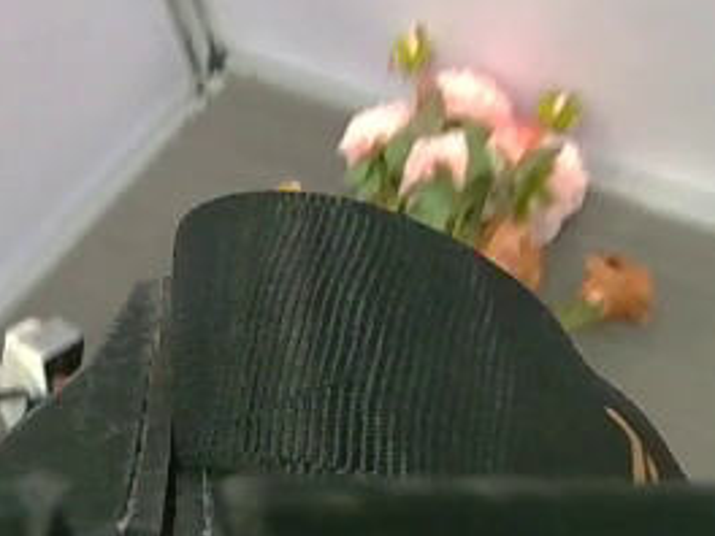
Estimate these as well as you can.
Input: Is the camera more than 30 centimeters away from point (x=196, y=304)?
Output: nope
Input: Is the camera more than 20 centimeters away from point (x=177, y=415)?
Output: nope
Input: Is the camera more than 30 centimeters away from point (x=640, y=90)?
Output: yep
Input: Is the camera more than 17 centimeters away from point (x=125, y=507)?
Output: nope
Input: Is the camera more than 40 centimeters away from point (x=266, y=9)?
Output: yep
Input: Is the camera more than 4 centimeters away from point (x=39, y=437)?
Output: yep
